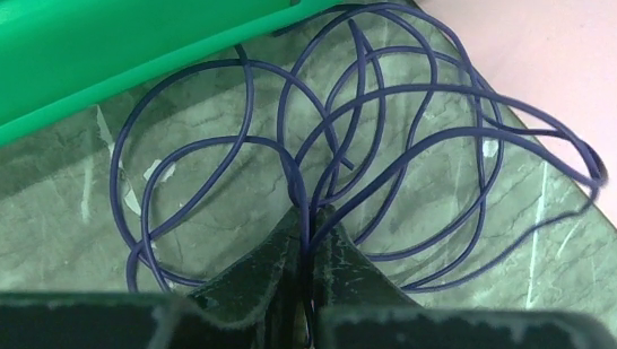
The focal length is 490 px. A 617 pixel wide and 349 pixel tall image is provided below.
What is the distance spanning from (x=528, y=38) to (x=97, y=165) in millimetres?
146

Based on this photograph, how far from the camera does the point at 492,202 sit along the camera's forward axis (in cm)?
17.7

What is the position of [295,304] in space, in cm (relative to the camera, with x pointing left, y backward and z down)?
(0.2, -9.2, 2.4)

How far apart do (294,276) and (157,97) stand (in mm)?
68

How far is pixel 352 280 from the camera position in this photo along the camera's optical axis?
88mm

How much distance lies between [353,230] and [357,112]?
39 millimetres

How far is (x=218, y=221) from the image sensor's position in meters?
0.146

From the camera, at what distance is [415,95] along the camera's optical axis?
0.159 meters

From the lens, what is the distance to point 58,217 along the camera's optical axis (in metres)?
0.132

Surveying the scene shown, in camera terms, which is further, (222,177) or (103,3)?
(222,177)

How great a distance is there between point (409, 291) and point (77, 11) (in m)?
0.134

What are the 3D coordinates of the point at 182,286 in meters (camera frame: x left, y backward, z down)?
(0.037, -0.146, 0.033)

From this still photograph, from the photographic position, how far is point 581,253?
0.642 ft

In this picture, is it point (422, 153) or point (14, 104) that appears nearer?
point (14, 104)

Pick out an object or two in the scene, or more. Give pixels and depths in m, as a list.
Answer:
- green bin (81, 7): 0.083 m

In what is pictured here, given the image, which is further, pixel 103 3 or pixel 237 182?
pixel 237 182

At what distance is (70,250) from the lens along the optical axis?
135 millimetres

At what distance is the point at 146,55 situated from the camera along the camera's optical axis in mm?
97
